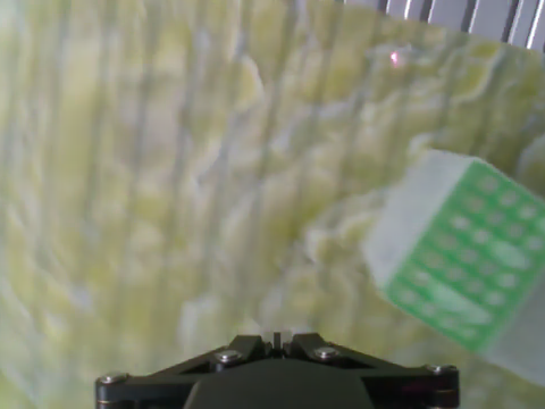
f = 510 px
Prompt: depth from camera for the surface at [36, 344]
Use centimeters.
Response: 52.9 cm

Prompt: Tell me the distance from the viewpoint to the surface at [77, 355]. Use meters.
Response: 0.530 m

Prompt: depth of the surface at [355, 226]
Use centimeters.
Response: 50.2 cm

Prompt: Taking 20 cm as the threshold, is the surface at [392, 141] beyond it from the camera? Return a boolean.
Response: true

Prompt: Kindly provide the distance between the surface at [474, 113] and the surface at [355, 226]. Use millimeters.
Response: 154 mm

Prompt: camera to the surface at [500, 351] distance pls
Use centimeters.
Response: 39.6 cm

